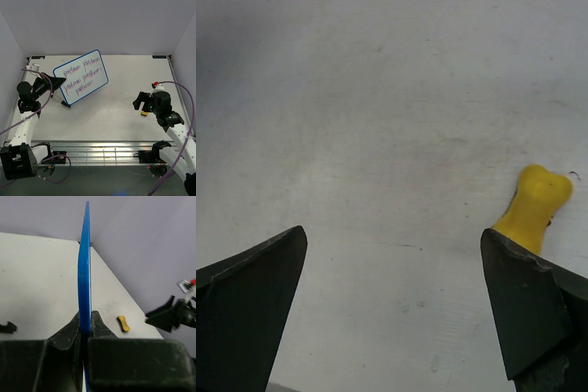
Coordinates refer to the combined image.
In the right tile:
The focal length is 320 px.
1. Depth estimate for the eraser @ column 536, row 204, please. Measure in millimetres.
About 235 mm from the camera.
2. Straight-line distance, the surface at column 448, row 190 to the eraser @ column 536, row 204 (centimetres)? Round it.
8 cm or so.
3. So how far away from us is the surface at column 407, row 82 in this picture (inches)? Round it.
Estimated at 12 in.
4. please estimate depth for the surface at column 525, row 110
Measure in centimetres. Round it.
Approximately 26 cm.
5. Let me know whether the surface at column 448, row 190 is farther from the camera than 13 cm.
yes
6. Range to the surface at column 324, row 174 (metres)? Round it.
That's 0.32 m.
